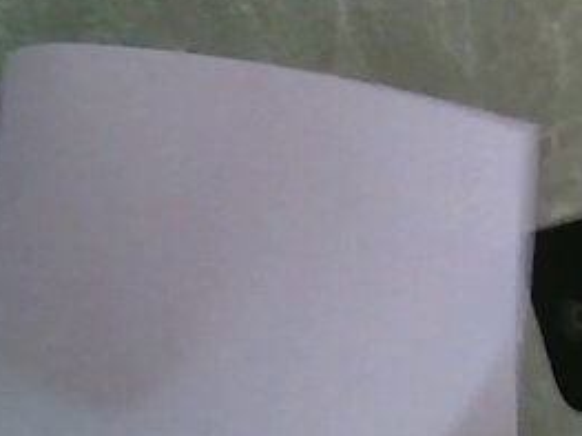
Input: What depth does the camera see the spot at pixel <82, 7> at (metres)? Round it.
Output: Looks like 0.16 metres.
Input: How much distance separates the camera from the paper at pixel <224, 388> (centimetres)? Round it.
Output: The paper at pixel <224, 388> sits about 12 centimetres away.
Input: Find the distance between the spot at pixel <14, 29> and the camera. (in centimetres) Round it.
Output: Looks like 15 centimetres.
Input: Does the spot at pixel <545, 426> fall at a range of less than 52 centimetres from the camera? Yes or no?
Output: Yes.
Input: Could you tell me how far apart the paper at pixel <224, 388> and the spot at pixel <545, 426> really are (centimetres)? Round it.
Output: My estimate is 21 centimetres.
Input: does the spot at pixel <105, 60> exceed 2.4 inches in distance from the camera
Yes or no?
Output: Yes.
